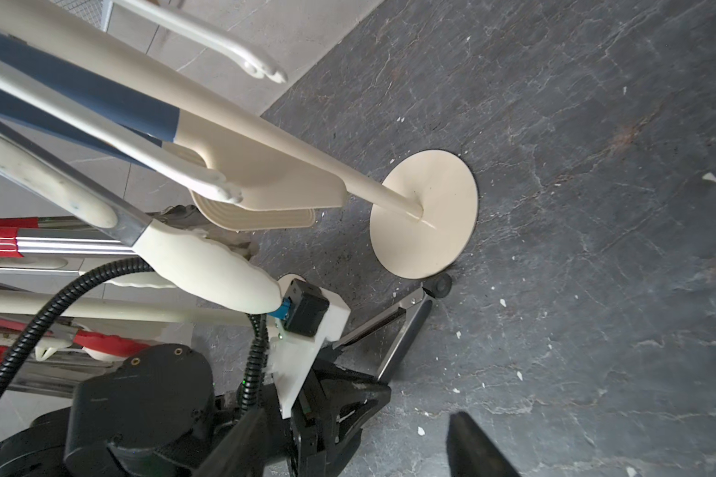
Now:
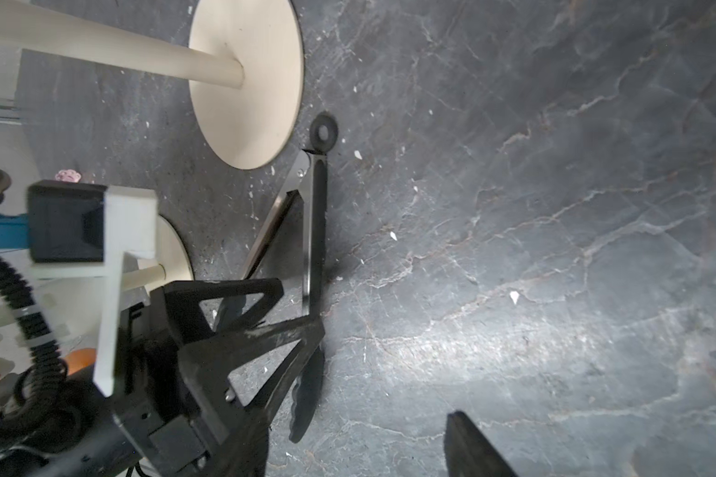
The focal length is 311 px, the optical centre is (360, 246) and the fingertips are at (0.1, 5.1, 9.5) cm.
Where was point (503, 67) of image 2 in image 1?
[646, 289]
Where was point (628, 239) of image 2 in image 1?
out of view
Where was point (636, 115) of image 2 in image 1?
out of view
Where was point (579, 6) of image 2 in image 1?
[715, 274]
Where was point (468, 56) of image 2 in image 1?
[616, 271]
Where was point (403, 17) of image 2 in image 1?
[566, 228]
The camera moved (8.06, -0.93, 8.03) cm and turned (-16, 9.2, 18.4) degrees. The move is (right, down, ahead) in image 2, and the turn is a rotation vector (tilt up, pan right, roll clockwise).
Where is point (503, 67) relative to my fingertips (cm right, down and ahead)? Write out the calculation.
In image 1: (646, 289)
Lens distortion: small, but non-square pixels can throw off triangulation
Depth by eye ~ 15.7 cm
Right of the camera ~ 7.3 cm
Down from the camera ~ -8.5 cm
Offset = (right, down, depth) - fingertips = (7.3, -8.5, 15.7) - (0.1, 5.1, 9.5) = (7.2, -13.6, 6.2) cm
Would the fingertips close on that exact spot? no
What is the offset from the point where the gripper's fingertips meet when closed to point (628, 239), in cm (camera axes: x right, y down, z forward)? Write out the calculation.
In image 1: out of view, so can't triangulate
Depth by eye ~ 14.4 cm
Right of the camera = (x - centre x) * depth / focal length = (628 - 360) * 14.4 / 311 = 12.4 cm
Down from the camera = (y - centre y) * depth / focal length = (239 - 246) * 14.4 / 311 = -0.3 cm
Offset = (right, down, depth) - fingertips = (12.4, -0.3, 14.4) - (0.1, 5.1, 9.5) = (12.3, -5.4, 4.9) cm
Would the fingertips close on that exact spot? no
